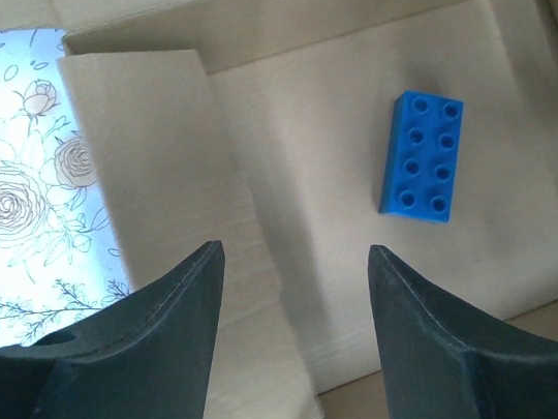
To pick up the small blue brick, how wide is it across (m)? Tell me briefly.
0.035 meters wide.
Longest visible extent of the small blue brick (m)? Tell me briefly.
Approximately 0.063 meters.
Find the depth of the box. Measure in m. Tell me briefly.
Depth: 0.231 meters.
